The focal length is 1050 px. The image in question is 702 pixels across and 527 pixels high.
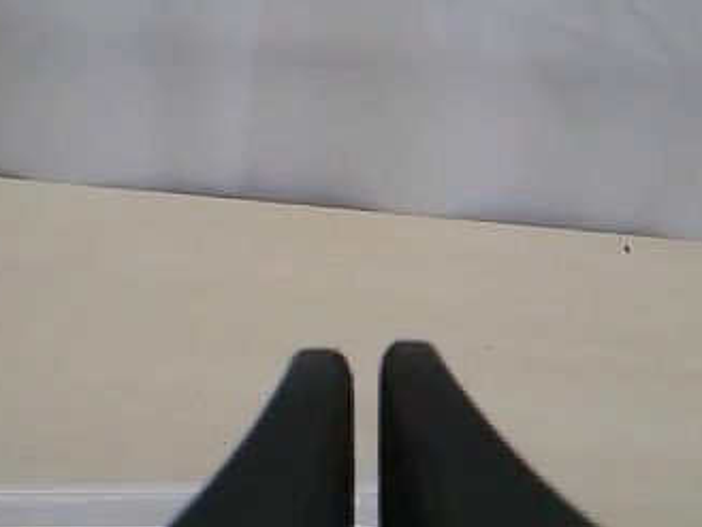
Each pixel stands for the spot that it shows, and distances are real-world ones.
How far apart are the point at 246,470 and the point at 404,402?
1.9 centimetres

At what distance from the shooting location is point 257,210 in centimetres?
73.1

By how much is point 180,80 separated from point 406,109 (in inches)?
6.01

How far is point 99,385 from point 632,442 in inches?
10.26

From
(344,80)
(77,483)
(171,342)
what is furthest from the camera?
(344,80)

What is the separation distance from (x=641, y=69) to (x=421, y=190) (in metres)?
0.165

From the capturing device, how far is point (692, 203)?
27.82 inches

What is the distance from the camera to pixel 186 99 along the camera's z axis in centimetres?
70.2

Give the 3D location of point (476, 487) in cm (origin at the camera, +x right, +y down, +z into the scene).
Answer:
(1.0, 1.7, 8.5)

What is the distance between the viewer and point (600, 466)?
19.50 inches

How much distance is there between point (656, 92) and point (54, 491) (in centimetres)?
43.4

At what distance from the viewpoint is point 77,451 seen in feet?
1.576

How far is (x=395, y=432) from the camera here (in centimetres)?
9.8

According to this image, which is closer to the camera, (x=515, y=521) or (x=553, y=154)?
(x=515, y=521)

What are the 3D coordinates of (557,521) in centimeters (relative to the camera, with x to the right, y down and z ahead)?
(1.5, 1.9, 8.0)

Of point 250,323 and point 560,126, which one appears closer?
point 250,323

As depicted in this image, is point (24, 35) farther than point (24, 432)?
Yes

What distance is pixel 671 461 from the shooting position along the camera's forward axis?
50.2 centimetres

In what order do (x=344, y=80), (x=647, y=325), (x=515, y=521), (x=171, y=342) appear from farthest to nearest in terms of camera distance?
(x=344, y=80), (x=647, y=325), (x=171, y=342), (x=515, y=521)

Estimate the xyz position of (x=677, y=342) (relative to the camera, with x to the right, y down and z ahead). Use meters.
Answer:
(0.182, 0.043, 0.601)

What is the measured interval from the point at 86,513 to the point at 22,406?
90mm

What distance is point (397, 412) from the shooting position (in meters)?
0.099

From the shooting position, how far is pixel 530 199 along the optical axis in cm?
71.8
